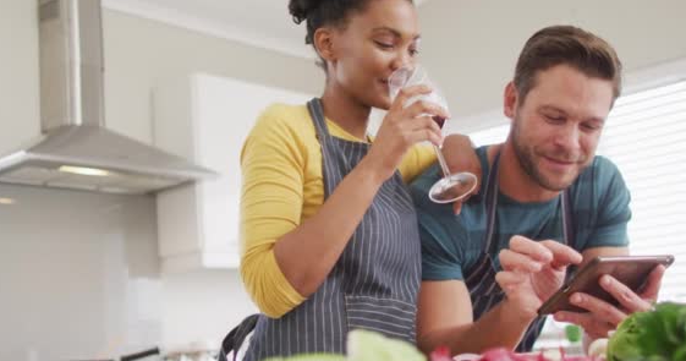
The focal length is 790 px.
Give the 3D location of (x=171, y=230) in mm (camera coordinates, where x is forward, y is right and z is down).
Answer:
(3602, -783, 229)

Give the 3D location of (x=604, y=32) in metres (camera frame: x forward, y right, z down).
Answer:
(3.75, 1.25, -0.71)

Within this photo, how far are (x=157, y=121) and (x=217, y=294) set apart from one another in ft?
2.90

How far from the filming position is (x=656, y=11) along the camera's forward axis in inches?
140

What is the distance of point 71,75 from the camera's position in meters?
3.33

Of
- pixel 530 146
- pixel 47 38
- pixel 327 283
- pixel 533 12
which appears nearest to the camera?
pixel 327 283

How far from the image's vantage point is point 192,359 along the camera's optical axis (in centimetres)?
311

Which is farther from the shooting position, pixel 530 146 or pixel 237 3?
pixel 237 3

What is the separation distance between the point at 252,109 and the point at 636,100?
182cm

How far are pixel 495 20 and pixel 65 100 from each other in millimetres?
2240

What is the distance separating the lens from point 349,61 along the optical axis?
124cm

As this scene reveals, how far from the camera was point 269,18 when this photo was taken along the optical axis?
4197 millimetres

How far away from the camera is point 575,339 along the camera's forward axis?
298 cm

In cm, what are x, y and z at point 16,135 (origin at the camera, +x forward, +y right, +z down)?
(330, -137, -19)

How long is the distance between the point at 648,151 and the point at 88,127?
2.49 metres

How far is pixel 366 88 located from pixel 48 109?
2.51 meters

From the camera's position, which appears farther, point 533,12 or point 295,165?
point 533,12

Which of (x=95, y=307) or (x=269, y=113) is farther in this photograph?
(x=95, y=307)

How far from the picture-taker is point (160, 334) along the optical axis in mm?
3611

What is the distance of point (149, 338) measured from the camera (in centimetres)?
358

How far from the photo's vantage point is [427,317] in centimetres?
117

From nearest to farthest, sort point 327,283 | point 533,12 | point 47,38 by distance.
1. point 327,283
2. point 47,38
3. point 533,12

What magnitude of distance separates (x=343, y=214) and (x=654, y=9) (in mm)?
3027
